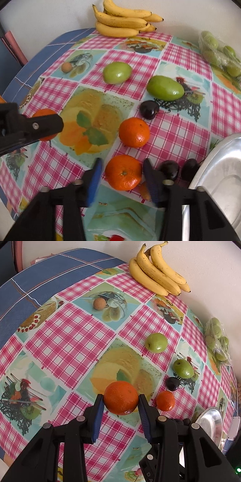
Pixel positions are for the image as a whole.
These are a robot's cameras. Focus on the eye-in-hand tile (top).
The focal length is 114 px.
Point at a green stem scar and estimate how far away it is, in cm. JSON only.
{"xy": [123, 172], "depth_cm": 10.5}
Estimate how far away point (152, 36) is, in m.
0.26
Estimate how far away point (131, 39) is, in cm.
25.3
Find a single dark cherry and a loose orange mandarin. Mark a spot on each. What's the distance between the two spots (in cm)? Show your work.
Single dark cherry: at (149, 109), depth ≈ 14.2 cm
Loose orange mandarin: at (134, 132), depth ≈ 12.3 cm
Offset across the image ≈ 3.6 cm
Depth offset = 14.2 - 12.3 = 1.9 cm
Straight-line distance = sqrt(offset across the image^2 + depth offset^2) = sqrt(3.6^2 + 1.9^2) = 4.1 cm
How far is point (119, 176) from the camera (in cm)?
10.4
